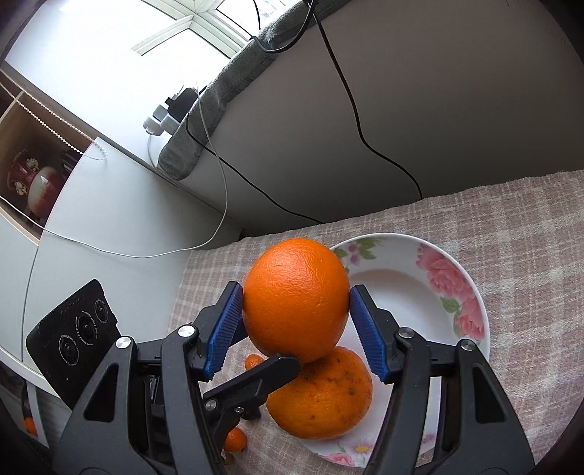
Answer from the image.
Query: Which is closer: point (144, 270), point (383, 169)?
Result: point (383, 169)
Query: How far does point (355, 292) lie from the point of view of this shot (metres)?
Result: 0.108 m
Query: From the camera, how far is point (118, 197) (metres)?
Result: 0.418 m
